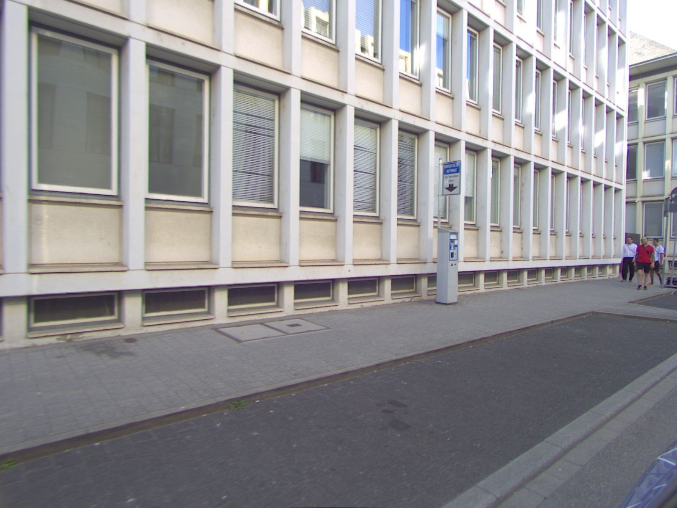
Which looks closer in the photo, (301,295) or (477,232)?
(301,295)

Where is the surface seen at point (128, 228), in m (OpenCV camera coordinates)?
(-2.82, -0.33, 5.62)

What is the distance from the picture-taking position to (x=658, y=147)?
24181mm

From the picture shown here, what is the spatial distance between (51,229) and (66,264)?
0.46 m

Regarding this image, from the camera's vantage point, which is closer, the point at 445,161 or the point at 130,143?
the point at 130,143

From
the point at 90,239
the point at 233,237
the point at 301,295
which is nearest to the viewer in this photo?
the point at 90,239

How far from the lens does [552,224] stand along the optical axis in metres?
14.2

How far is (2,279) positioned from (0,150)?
1.46 metres

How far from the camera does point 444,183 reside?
961cm

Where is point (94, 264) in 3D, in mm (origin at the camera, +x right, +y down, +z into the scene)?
(-3202, 129, 5478)

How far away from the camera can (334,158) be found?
828 centimetres

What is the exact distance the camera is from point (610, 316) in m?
9.22

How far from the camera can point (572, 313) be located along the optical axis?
8786 mm

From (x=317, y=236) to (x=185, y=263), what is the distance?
104 inches

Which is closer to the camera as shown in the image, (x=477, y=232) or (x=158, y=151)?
(x=158, y=151)

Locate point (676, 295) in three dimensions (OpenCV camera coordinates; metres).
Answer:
(10.58, 1.25, 13.31)

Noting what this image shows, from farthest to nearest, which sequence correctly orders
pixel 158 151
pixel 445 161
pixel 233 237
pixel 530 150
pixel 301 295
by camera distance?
pixel 530 150
pixel 445 161
pixel 301 295
pixel 233 237
pixel 158 151

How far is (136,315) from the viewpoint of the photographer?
5.83 meters

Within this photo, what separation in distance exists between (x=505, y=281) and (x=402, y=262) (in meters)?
4.87

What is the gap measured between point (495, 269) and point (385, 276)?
192 inches

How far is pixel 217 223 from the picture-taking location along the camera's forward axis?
6524 millimetres

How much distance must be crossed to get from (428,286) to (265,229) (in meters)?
4.83

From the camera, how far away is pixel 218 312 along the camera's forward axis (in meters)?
6.60
